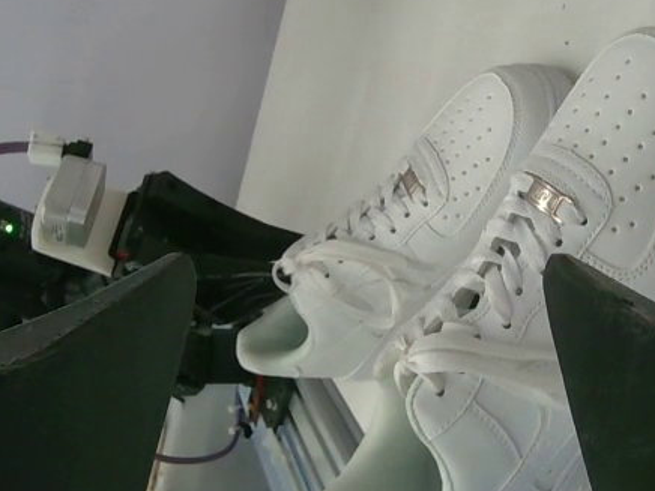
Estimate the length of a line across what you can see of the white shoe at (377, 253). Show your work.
Actual size ~ 26.6 cm
Endpoints: (274, 375), (537, 66)
Size in pixels = sqrt((537 - 274)**2 + (375 - 66)**2) = 406 px
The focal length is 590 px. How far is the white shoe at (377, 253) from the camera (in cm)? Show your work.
Distance = focal length * actual size / size in pixels = 590 * 26.6 / 406 = 38.7 cm
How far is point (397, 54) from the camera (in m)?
0.52
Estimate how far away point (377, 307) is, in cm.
36.3
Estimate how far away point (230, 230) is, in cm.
40.6
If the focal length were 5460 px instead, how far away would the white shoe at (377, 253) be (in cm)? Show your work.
Distance = focal length * actual size / size in pixels = 5460 * 26.6 / 406 = 357.7 cm
